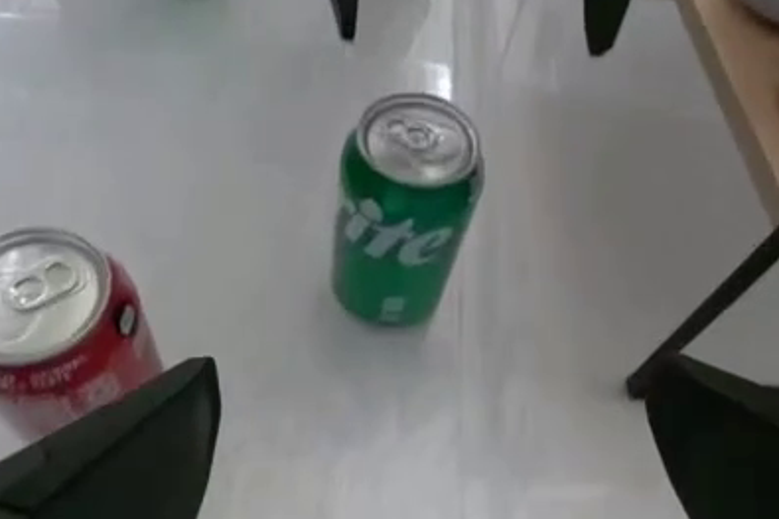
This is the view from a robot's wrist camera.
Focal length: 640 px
(1) Before I do anything, I need to know how wide the green Sprite can is. I need it in inches. Return JSON.
Solution: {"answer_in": 2.4}
(2) Tell me the distance from the camera to the green Sprite can. I need it in inches. Return JSON.
Solution: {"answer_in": 10.8}
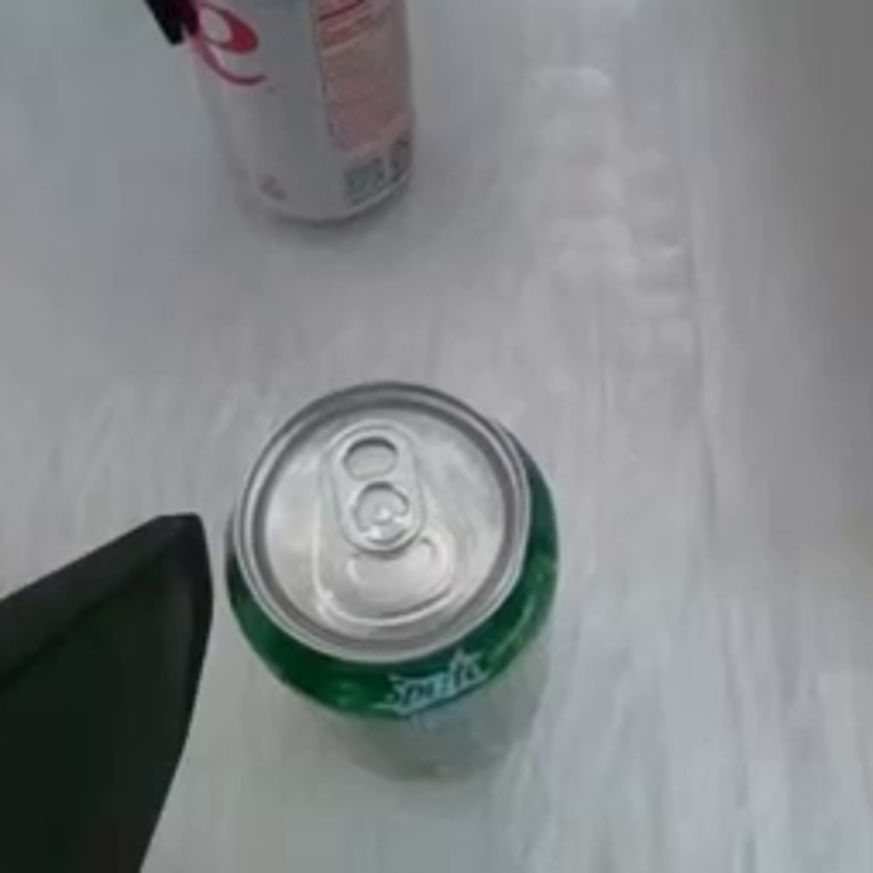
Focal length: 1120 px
(3) Before I do anything, I need to know how wide the green can is. I need it in inches. Return JSON.
Solution: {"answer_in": 2.4}
(4) Tell me the distance from the camera to the green can. I need it in inches. Return JSON.
Solution: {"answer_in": 8.0}
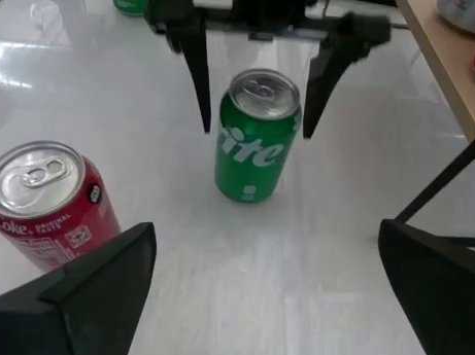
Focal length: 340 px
(5) Tell me the distance from the camera to the green can. I need it in inches. Return JSON.
Solution: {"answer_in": 9.9}
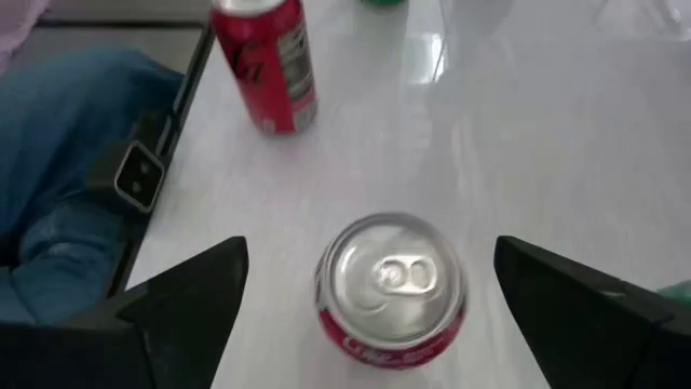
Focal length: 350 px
(6) Tell me the distance from the camera to the red-sided can. I need it in inches. Return JSON.
Solution: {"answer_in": 5.3}
